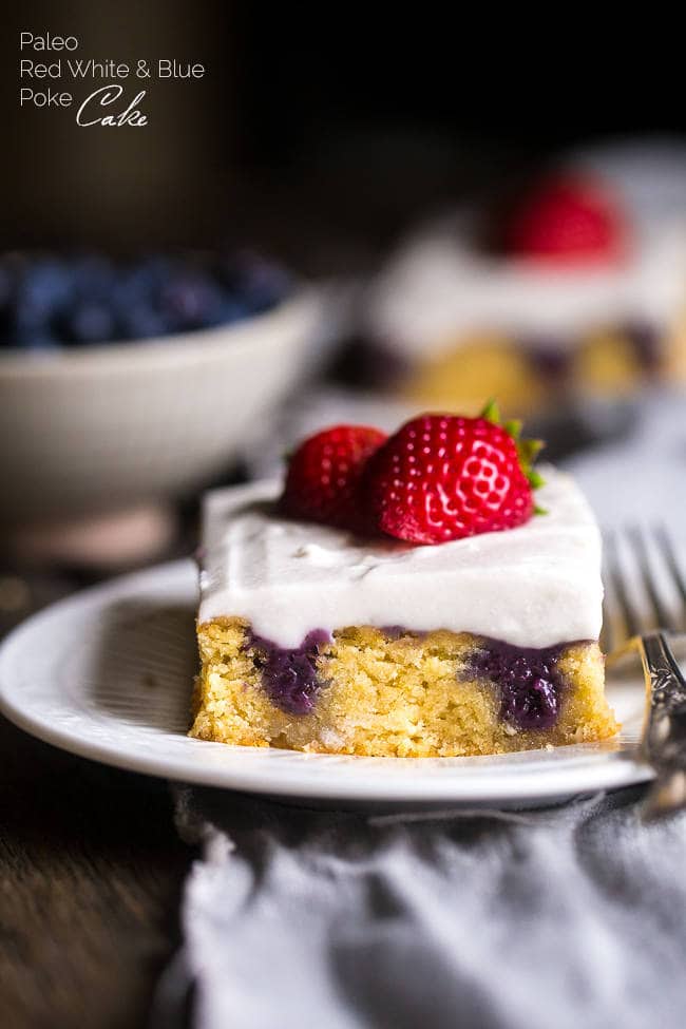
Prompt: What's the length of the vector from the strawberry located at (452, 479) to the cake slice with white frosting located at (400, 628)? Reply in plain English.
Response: The distance of the strawberry located at (452, 479) from the cake slice with white frosting located at (400, 628) is about 2.8cm.

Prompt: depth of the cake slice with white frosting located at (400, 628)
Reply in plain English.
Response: The cake slice with white frosting located at (400, 628) sits 33.6cm from the camera.

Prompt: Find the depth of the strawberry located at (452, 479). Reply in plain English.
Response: Measured from the camera, the strawberry located at (452, 479) is 34.5cm away.

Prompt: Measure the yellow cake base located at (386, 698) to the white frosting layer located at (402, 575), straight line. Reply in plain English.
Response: The vector from the yellow cake base located at (386, 698) to the white frosting layer located at (402, 575) has a length of 2.2cm.

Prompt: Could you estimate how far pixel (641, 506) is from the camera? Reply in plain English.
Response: Pixel (641, 506) has a depth from the camera of 46.1cm.

